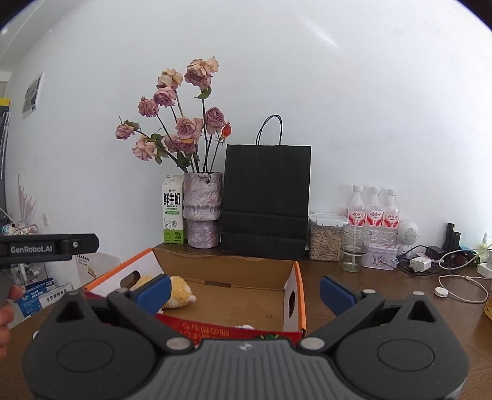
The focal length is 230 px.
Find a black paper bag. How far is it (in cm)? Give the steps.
Location: (265, 203)
Endpoints: (223, 184), (309, 188)
Apparent span = sqrt((309 - 223)^2 + (188 - 184)^2) = 86 px
True span: about 24.6 cm
Distance = focal length * true span / apparent span = 230 * 24.6 / 86 = 65.8 cm
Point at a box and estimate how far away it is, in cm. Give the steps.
Location: (175, 231)
Endpoints: (172, 175), (175, 243)
Apparent span = sqrt((175 - 172)^2 + (243 - 175)^2) = 68 px
True span: about 22.9 cm
Distance = focal length * true span / apparent span = 230 * 22.9 / 68 = 77.5 cm
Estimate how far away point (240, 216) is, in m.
0.671
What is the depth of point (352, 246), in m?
0.559
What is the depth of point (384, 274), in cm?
53.4
